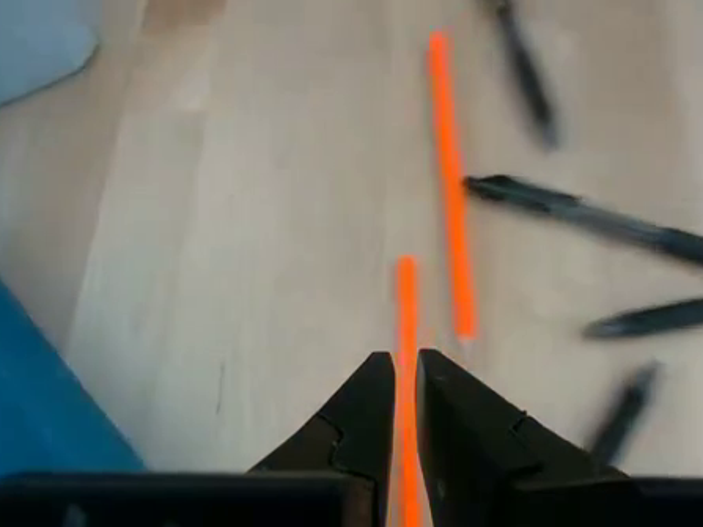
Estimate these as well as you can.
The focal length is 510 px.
If I tell a helper to swap the orange pencil at pixel 442,101 with the black pen at pixel 680,244, in which direction would they carry the black pen at pixel 680,244 across the image, left or right?

Left.

In a mirrored copy of this image, which would be further left, the orange pencil at pixel 442,101 or the black pen at pixel 680,244?

The black pen.

